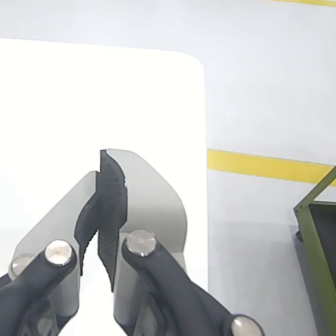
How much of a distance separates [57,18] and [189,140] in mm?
1722

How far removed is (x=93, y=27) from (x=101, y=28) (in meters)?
0.04

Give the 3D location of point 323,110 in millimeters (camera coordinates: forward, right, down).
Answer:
(1526, 698, -261)

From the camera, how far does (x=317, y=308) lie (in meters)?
0.95

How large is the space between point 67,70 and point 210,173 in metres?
0.80

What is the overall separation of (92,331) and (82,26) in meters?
1.80

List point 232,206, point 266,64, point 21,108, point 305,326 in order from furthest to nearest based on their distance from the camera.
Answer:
1. point 266,64
2. point 232,206
3. point 305,326
4. point 21,108

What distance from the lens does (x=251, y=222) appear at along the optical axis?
1.10 metres

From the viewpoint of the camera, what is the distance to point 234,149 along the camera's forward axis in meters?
1.29

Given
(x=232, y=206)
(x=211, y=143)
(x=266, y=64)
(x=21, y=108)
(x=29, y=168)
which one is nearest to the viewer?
(x=29, y=168)

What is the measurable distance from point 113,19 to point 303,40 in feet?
3.66

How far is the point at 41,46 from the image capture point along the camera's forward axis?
526mm

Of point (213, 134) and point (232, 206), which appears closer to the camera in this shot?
point (232, 206)

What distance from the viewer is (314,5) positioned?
2195mm

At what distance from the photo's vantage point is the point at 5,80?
46.5 centimetres

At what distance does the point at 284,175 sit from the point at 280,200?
4.80 inches

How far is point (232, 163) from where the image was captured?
124.9 cm

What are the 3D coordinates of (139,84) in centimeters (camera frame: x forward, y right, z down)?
(49.2, -5.0, -13.4)

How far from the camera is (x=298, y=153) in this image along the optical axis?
133.7 centimetres

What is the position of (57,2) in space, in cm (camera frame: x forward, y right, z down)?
(185.1, -70.8, -107.1)

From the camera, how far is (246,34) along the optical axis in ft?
6.08

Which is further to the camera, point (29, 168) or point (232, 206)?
point (232, 206)

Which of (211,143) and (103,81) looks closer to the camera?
(103,81)
